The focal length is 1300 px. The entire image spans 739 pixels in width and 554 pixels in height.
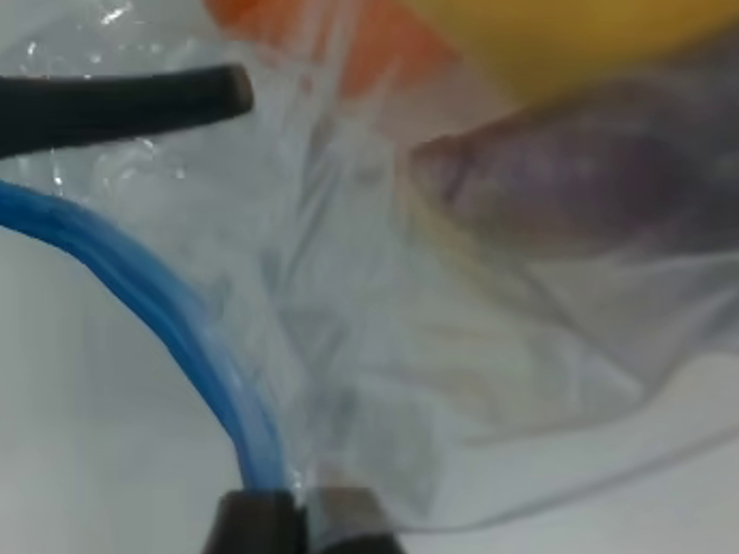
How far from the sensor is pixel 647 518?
0.23 metres

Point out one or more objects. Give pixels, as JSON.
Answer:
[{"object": "bag", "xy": [578, 140]}]

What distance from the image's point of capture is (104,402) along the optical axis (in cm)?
35.1

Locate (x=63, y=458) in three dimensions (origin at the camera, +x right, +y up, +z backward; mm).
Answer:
(-85, -51, -359)

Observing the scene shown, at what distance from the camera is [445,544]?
0.25m

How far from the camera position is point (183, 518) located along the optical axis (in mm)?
319

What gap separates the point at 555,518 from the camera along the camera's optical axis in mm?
242

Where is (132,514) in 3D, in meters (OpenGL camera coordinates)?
(-0.061, -0.061, -0.333)

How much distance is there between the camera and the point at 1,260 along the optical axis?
405 millimetres

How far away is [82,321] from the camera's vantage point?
36.6cm

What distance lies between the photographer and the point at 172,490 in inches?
12.73
